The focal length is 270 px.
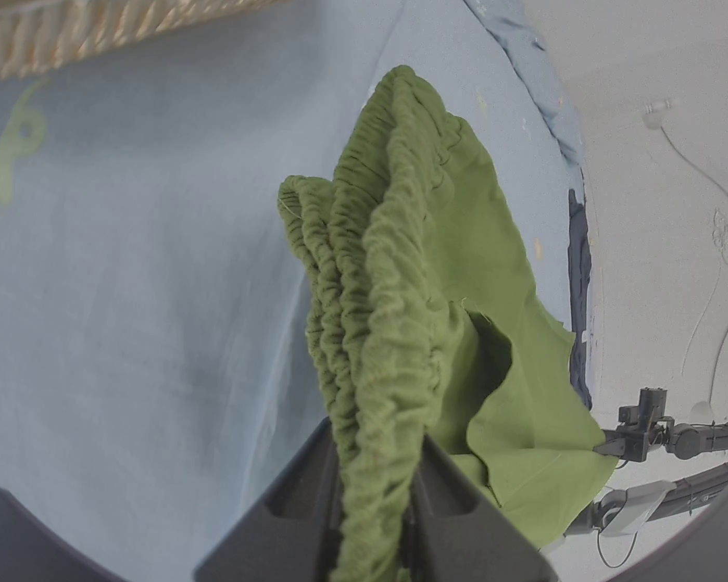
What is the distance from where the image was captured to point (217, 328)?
0.099 meters

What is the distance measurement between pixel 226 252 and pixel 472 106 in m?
0.310

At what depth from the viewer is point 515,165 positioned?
33.0 cm

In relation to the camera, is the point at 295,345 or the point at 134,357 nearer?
the point at 134,357

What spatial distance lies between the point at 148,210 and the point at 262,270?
0.052 m

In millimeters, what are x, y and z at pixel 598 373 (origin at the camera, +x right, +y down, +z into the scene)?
(827, 305, 745)

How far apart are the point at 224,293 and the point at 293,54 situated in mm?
137

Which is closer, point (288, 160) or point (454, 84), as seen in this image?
point (288, 160)

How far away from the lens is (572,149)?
64.9cm

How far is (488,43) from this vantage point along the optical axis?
1.178ft

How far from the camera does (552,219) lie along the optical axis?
45.1 cm

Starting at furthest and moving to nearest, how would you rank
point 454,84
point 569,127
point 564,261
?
point 569,127
point 564,261
point 454,84

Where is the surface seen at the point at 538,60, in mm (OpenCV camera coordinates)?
(444, -581, 462)

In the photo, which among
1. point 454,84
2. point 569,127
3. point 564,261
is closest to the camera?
point 454,84

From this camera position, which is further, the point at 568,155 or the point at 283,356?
the point at 568,155

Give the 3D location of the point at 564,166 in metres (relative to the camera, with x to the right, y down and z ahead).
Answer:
(0.604, -0.368, 0.642)

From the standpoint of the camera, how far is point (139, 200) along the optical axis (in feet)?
0.263

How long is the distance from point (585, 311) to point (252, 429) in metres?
0.864

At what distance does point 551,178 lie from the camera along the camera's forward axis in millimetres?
495

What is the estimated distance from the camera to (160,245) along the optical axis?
8.6cm

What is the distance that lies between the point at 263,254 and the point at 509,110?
47.1 cm

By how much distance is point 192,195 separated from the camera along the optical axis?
9.3cm

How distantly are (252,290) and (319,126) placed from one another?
3.68 inches
